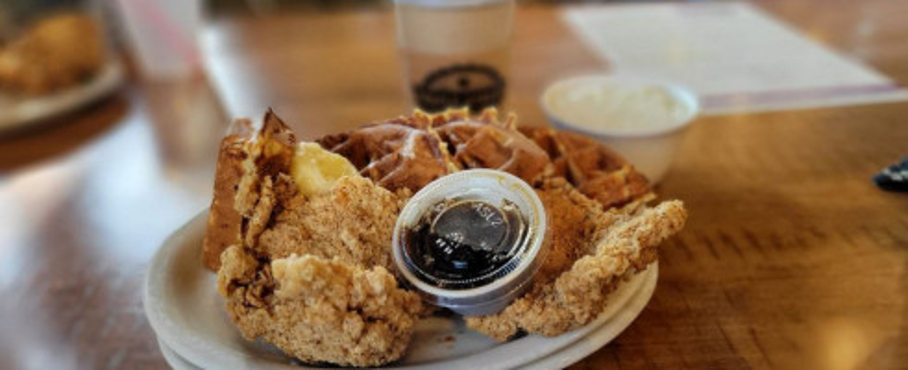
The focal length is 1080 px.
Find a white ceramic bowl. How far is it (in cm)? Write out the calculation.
Location: (625, 115)
Endpoints: (542, 95), (683, 132)
Size in pixels = √((683 − 542)² + (132 − 95)²) = 146 px
Actual size ≈ 8.1 cm
Distance from the camera = focal length × actual size ÷ size in pixels = 1080 × 8.1 ÷ 146 = 59.9 cm
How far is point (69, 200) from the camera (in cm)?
66.9
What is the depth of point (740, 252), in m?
0.537
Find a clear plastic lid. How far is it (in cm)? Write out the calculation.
Location: (470, 241)
Endpoints: (400, 272), (542, 208)
Size in pixels = √((542 − 400)² + (272 − 208)²) = 156 px
Actual size ≈ 6.5 cm
Distance from the camera = focal length × actual size ÷ size in pixels = 1080 × 6.5 ÷ 156 = 45.0 cm
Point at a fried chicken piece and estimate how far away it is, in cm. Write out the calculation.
Location: (587, 271)
Endpoints: (492, 337), (679, 202)
Size in pixels = √((679 − 492)² + (337 − 202)²) = 231 px
Actual size ≈ 9.4 cm
Distance from the camera = focal length × actual size ÷ size in pixels = 1080 × 9.4 ÷ 231 = 43.9 cm
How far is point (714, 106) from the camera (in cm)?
70.9
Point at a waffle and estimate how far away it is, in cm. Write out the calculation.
Location: (487, 147)
Endpoints: (320, 139), (646, 180)
Size in pixels = √((646 − 320)² + (180 − 139)²) = 329 px
Actual size ≈ 15.7 cm
Distance from the camera = focal length × actual size ÷ size in pixels = 1080 × 15.7 ÷ 329 = 51.5 cm
